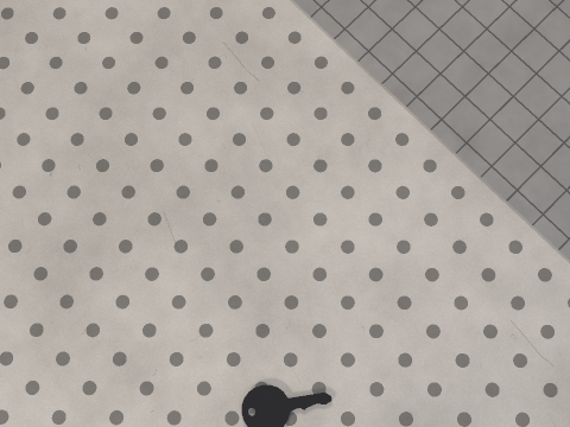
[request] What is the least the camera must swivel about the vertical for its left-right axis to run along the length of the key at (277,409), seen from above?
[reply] about 28°
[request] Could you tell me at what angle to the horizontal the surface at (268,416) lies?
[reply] about 0°
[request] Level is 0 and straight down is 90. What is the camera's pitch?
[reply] about 78°
